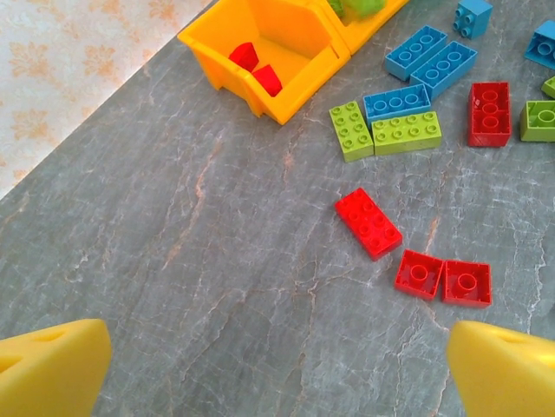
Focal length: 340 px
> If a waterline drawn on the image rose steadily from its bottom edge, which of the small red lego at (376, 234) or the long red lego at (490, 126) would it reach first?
The small red lego
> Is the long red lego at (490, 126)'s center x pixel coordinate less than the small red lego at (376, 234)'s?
No
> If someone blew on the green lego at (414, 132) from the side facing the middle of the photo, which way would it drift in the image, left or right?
Right
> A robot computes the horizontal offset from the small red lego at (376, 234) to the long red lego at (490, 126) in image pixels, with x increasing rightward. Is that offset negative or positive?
Positive
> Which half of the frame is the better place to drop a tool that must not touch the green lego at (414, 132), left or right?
Left
